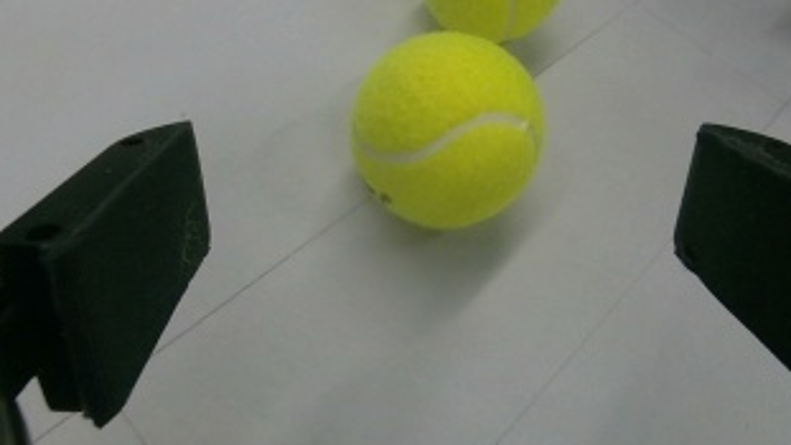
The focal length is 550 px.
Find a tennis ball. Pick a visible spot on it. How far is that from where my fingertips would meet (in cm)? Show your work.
Where the fingertips would meet: at (431, 174), depth: about 10.8 cm
Tennis ball: at (446, 115), depth: about 16.1 cm
Forward = object depth - fingertip depth = 16.1 - 10.8 = 5.3 cm
Right of the fingertips: about 0.7 cm
Down from the fingertips: about -2.0 cm
Total distance = sqrt(forward^2 + right^2 + down^2) = sqrt(5.3^2 + 0.7^2 + (-2.0)^2) = 5.7 cm
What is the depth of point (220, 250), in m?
0.191
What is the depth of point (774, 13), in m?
0.315
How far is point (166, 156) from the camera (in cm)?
8.4
